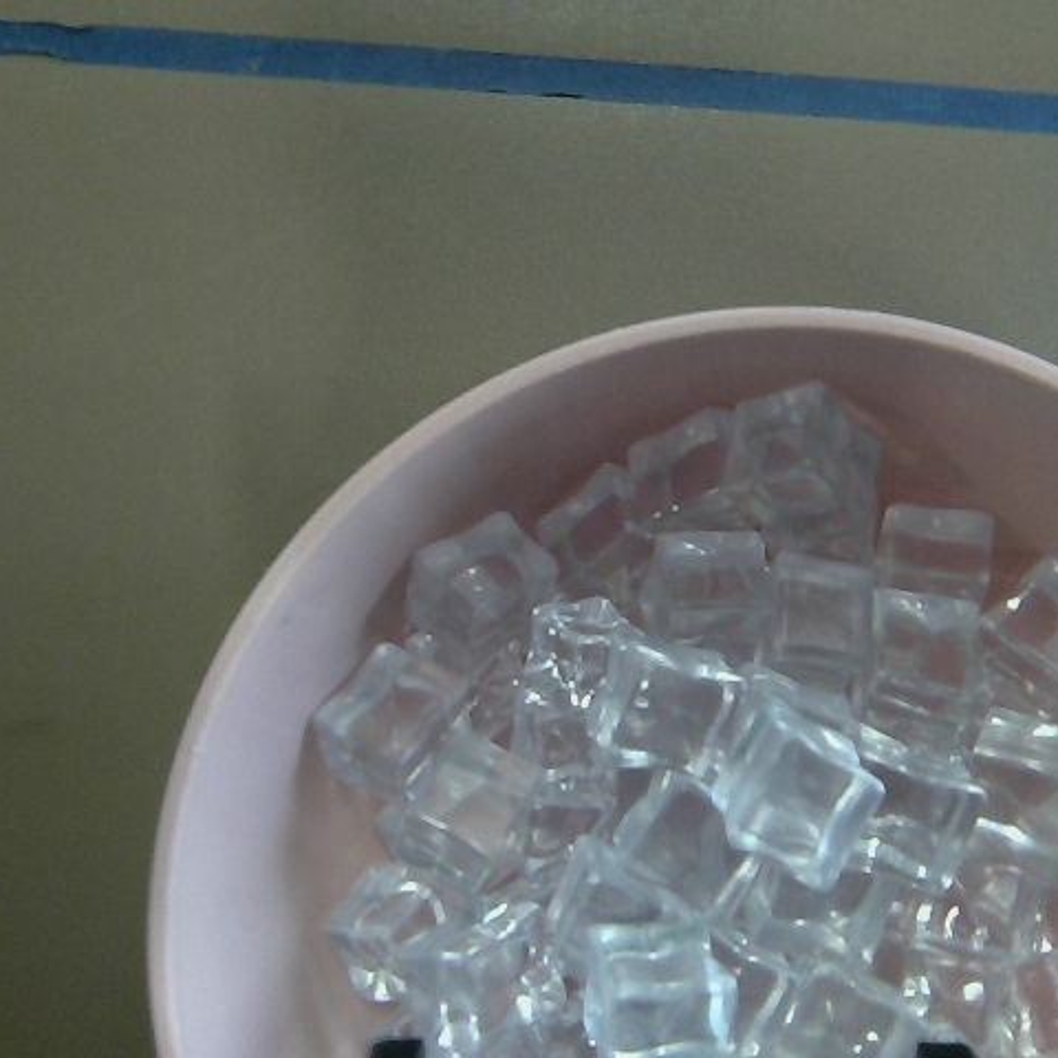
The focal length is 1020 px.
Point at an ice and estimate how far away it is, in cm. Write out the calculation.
Pixel: (393, 710)
Edge pixels: (336, 777), (429, 662)
Apparent size = √((429 - 336)² + (777 - 662)²) = 148 px
Actual size ≈ 2.9 cm
Depth = focal length · actual size / apparent size = 1020 · 2.9 / 148 = 20.0 cm
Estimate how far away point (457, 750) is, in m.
0.208
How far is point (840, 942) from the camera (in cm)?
20.0
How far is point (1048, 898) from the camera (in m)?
0.205
